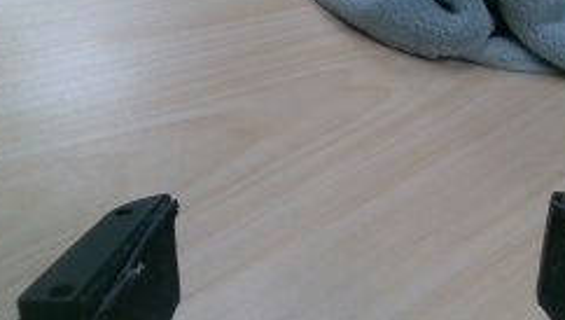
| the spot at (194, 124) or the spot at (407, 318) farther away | The spot at (194, 124) |
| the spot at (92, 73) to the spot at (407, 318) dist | 167 millimetres |
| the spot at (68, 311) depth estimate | 64 millimetres |
